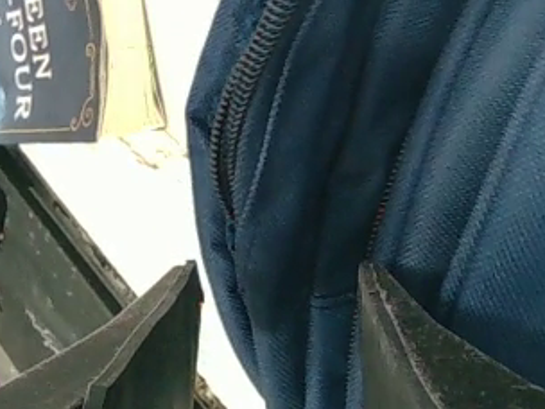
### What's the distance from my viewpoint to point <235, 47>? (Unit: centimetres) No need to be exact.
16 cm

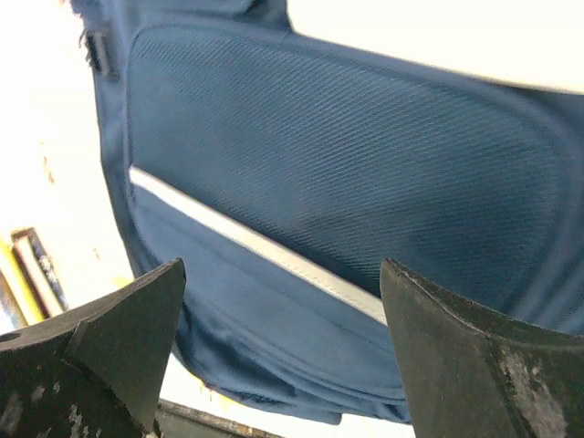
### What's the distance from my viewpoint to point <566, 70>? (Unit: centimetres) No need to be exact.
10 cm

